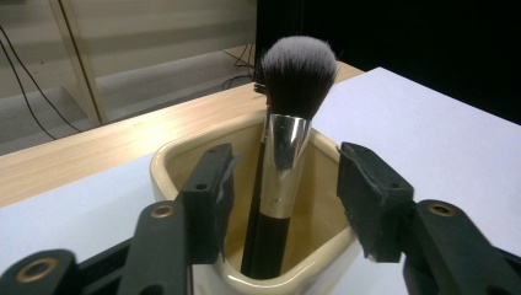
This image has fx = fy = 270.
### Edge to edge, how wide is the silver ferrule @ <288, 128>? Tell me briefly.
Around 18 mm, I'd say.

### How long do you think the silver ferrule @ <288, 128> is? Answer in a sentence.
I'd say 46 mm.

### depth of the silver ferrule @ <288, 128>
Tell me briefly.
Around 119 mm.

